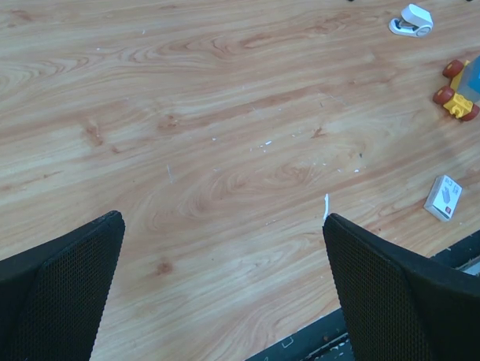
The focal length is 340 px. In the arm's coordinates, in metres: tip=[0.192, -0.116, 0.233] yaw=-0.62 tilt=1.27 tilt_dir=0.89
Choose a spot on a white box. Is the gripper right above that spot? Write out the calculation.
White box: pixel (446, 191)
Where the gripper would land: (176, 273)
Error right in the image ≈ 0.351 m
Error up in the image ≈ 0.120 m
Image right, in the arm's axes = (cos(yaw), sin(yaw)) = (cos(-0.62), sin(-0.62)) = (0.814, -0.581)
Image up, in the arm's axes = (-sin(yaw), cos(yaw)) = (0.581, 0.814)
Move = error right · image right + error up · image up = 0.351 · (0.814, -0.581) + 0.120 · (0.581, 0.814) = (0.355, -0.106) m
Goal = tip + move = (0.192, -0.116) + (0.355, -0.106) = (0.547, -0.222) m
Length of the move = √(0.355² + (-0.106)²) = 0.370 m
Lined up (within 0.02 m)? 0.370 ≥ 0.02, so no
